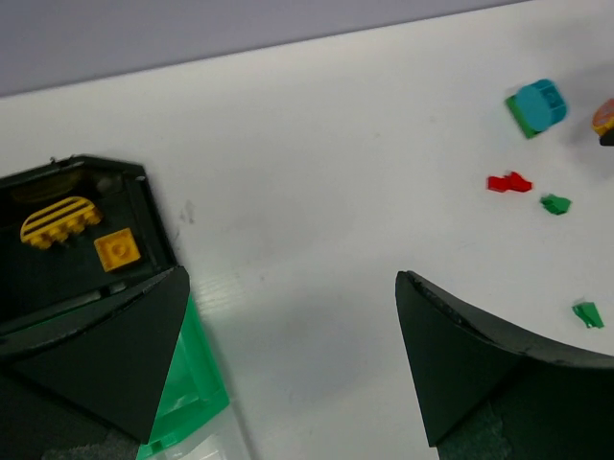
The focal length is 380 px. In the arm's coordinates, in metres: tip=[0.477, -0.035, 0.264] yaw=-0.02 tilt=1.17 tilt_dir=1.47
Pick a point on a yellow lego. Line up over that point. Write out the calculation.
Yellow lego: pixel (116, 248)
Spot straight below the gripper: (254, 314)
Error right in the picture ≈ -0.132 m
Error up in the picture ≈ 0.055 m
Picture right, in the arm's axes = (cos(yaw), sin(yaw)) = (cos(-0.02), sin(-0.02)) = (1.000, -0.020)
Picture up, in the arm's axes = (-sin(yaw), cos(yaw)) = (0.020, 1.000)
Move = error right × picture right + error up × picture up = -0.132 × (1.000, -0.020) + 0.055 × (0.020, 1.000) = (-0.131, 0.058) m
Target = tip + move = (0.477, -0.035) + (-0.131, 0.058) = (0.346, 0.023) m
Distance to move = √((-0.131)² + 0.058²) = 0.143 m
Lined up to begin with (within 0.02 m)? 0.143 ≥ 0.02, so no
